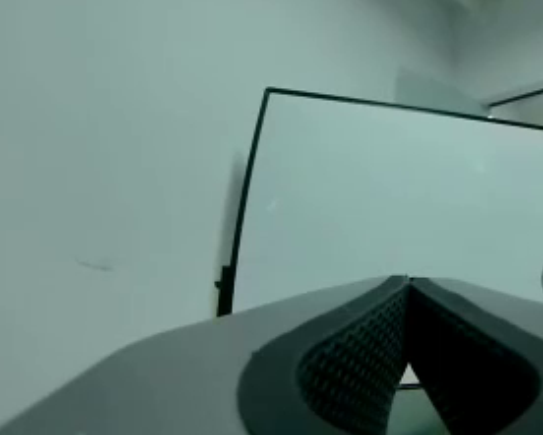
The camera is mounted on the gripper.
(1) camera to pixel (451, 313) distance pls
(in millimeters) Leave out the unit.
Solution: 77
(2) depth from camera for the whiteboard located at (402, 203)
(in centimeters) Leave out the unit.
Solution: 86.3
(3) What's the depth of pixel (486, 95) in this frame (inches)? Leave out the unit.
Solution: 69.2
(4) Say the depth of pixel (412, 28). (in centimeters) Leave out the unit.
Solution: 176.0
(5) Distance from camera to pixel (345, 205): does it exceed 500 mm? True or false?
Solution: True.
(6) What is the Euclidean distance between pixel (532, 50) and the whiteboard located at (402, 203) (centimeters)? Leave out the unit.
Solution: 196.4
